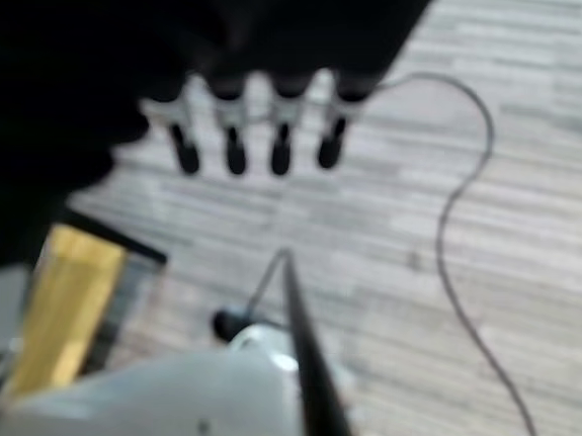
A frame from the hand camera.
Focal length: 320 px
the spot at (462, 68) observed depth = 32.7 in.
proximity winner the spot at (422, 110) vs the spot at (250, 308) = The spot at (250, 308).
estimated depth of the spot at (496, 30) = 34.1 in.
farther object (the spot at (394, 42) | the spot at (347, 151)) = The spot at (347, 151).
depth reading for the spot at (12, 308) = 3.8 in.
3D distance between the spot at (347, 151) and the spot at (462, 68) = 14.3 in.
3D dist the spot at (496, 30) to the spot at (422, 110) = 12.4 in.
